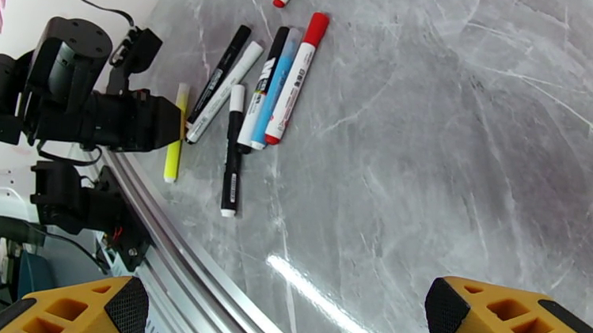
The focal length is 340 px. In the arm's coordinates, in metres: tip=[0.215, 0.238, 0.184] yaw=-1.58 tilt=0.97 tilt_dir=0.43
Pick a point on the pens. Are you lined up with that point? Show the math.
Pens: at (292, 83)
Spot straight below the gripper: (410, 269)
Gap right in the picture ≈ -0.093 m
Gap up in the picture ≈ 0.179 m
Picture right, in the arm's axes = (cos(yaw), sin(yaw)) = (cos(-1.58), sin(-1.58)) = (-0.009, -1.000)
Picture up, in the arm's axes = (-sin(yaw), cos(yaw)) = (1.000, -0.009)
Move = gap right · picture right + gap up · picture up = -0.093 · (-0.009, -1.000) + 0.179 · (1.000, -0.009) = (0.180, 0.091) m
New position = tip + move = (0.215, 0.238) + (0.180, 0.091) = (0.395, 0.329) m
Length of the move = √(0.180² + 0.091²) = 0.202 m
Lined up (within 0.02 m)? 0.202 ≥ 0.02, so no
